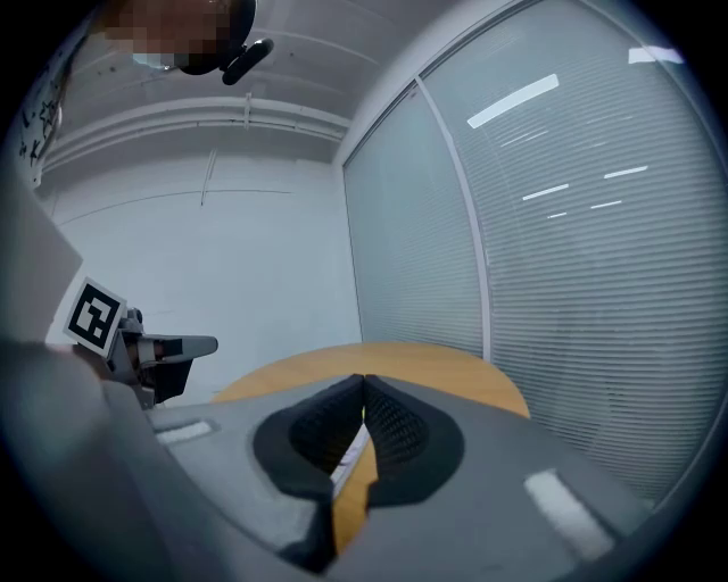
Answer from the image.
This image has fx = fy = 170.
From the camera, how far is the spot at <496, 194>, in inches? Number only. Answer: 21.5
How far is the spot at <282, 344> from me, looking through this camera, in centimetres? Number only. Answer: 142.0
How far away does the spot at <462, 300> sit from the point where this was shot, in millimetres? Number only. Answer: 743
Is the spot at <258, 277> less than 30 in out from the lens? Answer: no
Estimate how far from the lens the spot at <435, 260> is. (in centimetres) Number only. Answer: 85.7
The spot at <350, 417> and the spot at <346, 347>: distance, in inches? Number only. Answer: 36.9
